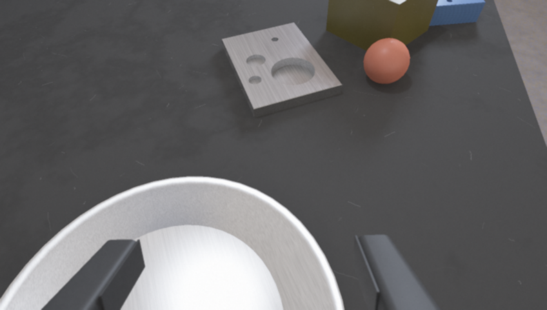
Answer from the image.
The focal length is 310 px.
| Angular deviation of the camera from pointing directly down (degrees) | 38 |
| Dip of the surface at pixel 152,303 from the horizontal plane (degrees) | 0 |
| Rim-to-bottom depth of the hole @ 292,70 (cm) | 1 |
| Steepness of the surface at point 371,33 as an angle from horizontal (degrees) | 90 |
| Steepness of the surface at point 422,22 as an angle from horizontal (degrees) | 90 |
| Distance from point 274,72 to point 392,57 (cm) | 12 |
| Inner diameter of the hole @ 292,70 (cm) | 5 |
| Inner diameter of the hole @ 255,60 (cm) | 2 |
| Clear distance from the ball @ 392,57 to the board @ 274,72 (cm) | 3 |
